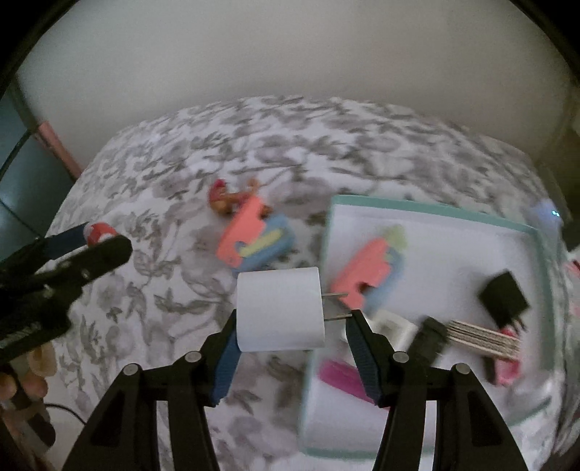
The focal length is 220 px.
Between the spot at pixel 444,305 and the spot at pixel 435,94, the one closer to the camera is the spot at pixel 444,305.
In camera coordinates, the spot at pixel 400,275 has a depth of 193 mm.
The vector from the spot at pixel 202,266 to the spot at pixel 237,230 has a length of 65 mm.
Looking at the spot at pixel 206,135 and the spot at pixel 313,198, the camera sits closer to the spot at pixel 313,198.
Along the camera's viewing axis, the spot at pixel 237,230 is 200 mm out.
